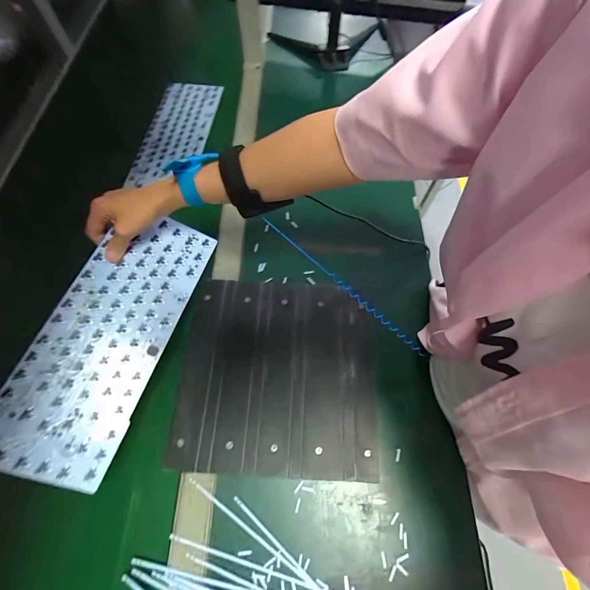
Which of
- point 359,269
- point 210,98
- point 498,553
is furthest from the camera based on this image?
point 210,98

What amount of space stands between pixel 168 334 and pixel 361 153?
290mm

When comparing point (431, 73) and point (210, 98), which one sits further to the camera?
point (210, 98)

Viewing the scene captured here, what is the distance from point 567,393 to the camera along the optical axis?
0.167 meters

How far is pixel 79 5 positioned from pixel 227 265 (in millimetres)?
798

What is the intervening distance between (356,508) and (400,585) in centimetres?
8.0

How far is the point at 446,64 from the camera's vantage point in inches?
7.52

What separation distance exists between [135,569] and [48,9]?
1033 mm

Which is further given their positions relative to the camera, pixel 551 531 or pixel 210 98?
pixel 210 98

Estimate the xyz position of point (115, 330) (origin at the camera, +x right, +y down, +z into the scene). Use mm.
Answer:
(-206, 41, 354)

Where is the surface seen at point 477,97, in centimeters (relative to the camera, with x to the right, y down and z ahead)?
(11.3, -12.3, 19.2)

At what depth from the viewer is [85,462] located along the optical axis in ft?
1.026

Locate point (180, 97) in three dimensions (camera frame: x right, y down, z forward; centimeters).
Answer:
(-24.8, -42.6, 66.7)

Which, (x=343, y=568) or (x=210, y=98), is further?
(x=210, y=98)

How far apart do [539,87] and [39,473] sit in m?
0.487

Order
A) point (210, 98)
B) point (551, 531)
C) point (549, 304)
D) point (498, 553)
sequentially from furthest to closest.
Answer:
point (210, 98), point (498, 553), point (551, 531), point (549, 304)

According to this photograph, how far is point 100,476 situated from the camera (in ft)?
1.031

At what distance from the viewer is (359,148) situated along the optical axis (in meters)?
0.257

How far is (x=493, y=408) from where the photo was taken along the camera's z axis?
206 millimetres

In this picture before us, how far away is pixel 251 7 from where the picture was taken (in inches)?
27.23

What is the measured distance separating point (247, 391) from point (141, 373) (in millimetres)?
128

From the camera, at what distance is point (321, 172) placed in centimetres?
31.5

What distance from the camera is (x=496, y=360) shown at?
21.5cm
